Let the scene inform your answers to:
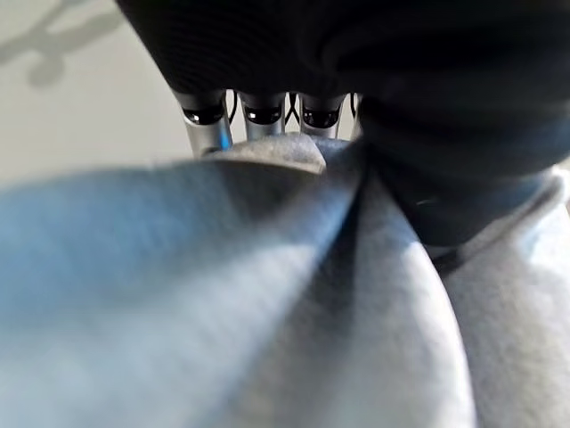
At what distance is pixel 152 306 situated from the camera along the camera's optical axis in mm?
67

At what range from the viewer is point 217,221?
0.263 feet

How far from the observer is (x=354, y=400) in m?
0.07

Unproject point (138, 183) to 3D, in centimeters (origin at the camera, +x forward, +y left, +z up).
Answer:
(8.1, 4.4, 1.4)

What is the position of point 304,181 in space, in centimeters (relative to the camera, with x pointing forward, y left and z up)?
(8.7, -0.4, 1.5)

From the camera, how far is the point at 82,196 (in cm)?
7.7

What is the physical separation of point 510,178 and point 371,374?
0.193 feet

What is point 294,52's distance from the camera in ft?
0.21

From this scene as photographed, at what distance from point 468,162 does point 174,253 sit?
7.5 cm

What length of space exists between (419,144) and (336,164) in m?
0.03

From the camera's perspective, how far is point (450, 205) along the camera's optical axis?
7.9 cm

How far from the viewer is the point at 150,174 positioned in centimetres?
8.4

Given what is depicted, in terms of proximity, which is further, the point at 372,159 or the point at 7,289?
the point at 372,159

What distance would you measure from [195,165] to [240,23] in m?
0.04

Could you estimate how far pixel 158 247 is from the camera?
0.07m

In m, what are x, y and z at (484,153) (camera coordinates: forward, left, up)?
(0.060, -0.041, 0.016)

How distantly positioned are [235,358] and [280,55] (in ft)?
0.24

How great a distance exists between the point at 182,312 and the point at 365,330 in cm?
4.8

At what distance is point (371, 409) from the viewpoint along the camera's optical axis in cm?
6.8
